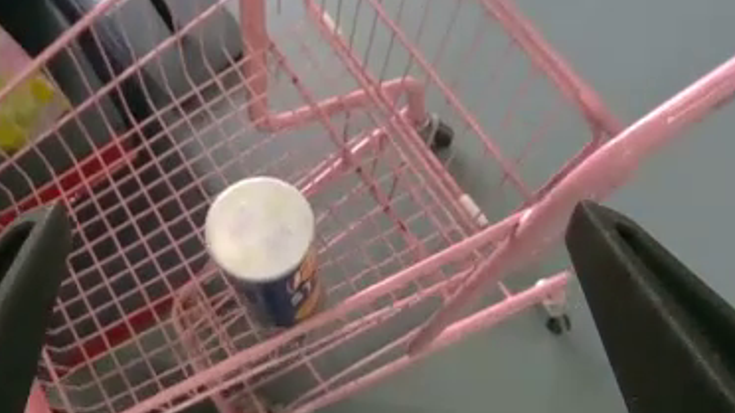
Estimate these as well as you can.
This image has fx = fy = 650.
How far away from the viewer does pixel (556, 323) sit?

About 1.14 metres

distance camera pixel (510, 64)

About 1.34 metres

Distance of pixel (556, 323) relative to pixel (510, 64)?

About 0.51 metres

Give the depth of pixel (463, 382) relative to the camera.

About 1.13 metres

